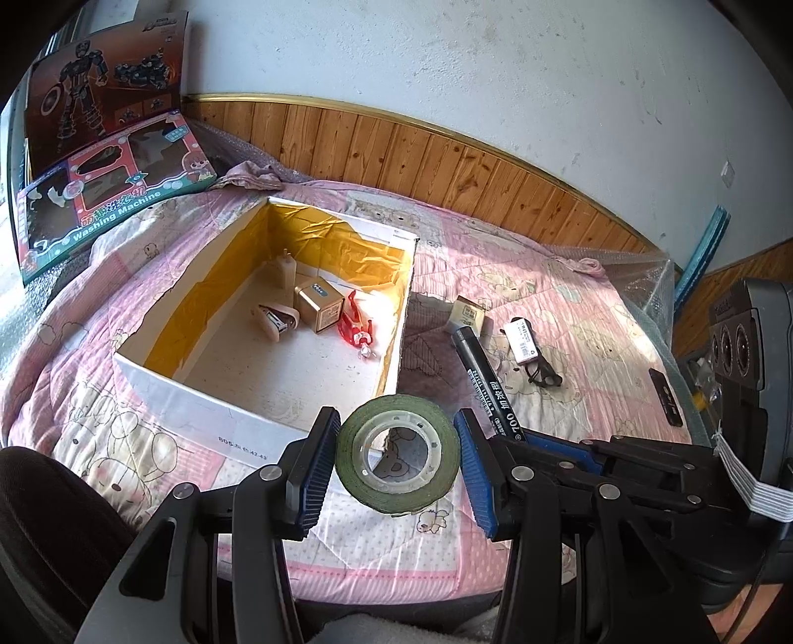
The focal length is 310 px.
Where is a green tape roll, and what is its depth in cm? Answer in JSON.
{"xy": [397, 502], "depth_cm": 9.9}
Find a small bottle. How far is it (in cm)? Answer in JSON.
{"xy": [286, 268], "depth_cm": 40.8}
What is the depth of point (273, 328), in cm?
34.9
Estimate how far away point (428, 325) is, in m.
0.466
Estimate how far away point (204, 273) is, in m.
0.285
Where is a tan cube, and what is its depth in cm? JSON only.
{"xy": [320, 310], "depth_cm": 36.5}
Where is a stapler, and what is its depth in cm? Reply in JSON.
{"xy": [278, 320], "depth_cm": 36.4}
